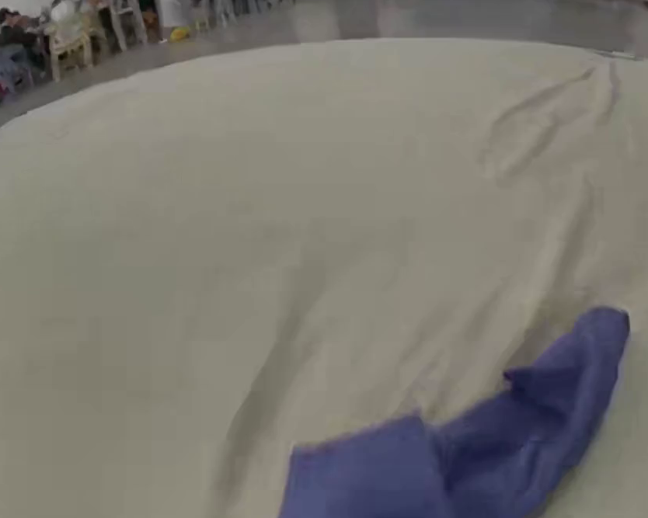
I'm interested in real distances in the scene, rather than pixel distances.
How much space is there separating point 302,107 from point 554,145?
341 millimetres

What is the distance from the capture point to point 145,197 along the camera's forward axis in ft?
1.639

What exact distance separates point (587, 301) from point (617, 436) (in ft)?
0.349

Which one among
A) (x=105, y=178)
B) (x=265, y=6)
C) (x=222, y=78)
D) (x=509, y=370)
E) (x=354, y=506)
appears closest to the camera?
(x=354, y=506)

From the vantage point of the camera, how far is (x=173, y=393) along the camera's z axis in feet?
0.917

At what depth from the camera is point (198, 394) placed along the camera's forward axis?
27.4cm

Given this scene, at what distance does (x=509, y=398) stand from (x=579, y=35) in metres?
3.962

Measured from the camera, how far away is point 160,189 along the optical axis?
0.506 m

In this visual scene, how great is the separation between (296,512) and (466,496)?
0.088m

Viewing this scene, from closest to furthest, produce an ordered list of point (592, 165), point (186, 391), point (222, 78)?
point (186, 391), point (592, 165), point (222, 78)

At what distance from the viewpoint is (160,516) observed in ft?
0.705

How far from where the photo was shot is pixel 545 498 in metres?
0.178

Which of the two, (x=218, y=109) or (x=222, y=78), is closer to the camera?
(x=218, y=109)

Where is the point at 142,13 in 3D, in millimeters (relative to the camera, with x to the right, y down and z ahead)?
(-2156, -2807, 4402)

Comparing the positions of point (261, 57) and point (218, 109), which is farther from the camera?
point (261, 57)

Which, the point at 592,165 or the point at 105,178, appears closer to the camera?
the point at 592,165

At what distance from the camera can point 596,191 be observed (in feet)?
1.201

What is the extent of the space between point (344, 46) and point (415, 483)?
2.834 ft

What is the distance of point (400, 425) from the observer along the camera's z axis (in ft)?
0.735

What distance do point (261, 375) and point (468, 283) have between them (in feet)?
0.512

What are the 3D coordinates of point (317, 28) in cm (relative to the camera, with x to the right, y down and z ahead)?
(-14.3, -201.2, 359.5)

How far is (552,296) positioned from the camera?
0.278 metres

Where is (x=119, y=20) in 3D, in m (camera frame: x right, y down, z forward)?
(-2.467, -2.796, 4.449)
